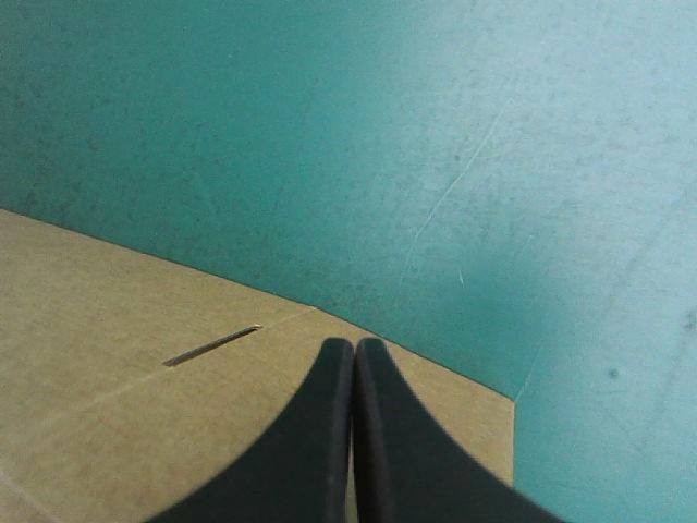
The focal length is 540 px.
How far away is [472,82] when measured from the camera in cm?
24.2

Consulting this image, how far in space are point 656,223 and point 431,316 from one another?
0.334ft

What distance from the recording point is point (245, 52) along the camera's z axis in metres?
0.271

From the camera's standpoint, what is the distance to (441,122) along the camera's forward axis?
0.246 m

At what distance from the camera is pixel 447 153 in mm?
246

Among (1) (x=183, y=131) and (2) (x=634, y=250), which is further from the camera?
(1) (x=183, y=131)

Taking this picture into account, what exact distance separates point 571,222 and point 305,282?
4.95 inches

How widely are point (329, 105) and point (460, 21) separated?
7.0 cm

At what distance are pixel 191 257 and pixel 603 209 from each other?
200 millimetres

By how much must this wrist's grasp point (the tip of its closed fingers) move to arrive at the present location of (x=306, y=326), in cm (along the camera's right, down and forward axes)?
(-1.9, 0.8, 11.6)

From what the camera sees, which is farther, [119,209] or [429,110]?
[119,209]

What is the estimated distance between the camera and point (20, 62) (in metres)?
0.310

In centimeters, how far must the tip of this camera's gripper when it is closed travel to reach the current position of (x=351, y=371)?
2.2

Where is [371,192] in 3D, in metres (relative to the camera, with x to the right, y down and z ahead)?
(0.012, -0.021, 0.257)

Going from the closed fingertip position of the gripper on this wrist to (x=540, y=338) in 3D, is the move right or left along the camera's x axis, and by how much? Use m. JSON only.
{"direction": "right", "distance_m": 0.084}

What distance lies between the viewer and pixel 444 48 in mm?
245

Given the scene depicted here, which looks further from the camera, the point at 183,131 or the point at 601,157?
the point at 183,131

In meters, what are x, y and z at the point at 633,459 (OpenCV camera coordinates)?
(0.122, 0.095, 0.231)

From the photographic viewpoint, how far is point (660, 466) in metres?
0.229

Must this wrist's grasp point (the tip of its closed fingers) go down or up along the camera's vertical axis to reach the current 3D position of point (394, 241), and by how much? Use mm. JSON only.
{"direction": "up", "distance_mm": 30}

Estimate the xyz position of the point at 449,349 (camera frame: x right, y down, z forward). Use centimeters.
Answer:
(4.7, 5.3, 25.0)

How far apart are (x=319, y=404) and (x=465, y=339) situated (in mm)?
171

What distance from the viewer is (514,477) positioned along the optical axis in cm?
24.5

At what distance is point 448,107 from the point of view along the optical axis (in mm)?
245

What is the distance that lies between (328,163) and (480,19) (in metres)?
0.094
